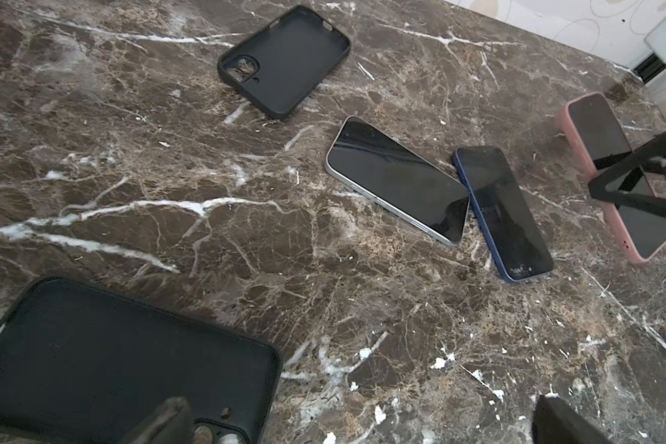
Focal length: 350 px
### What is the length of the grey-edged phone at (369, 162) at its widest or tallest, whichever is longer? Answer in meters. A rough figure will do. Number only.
0.14

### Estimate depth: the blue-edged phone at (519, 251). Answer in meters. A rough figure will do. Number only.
0.34

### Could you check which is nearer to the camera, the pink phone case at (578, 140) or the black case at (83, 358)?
black case

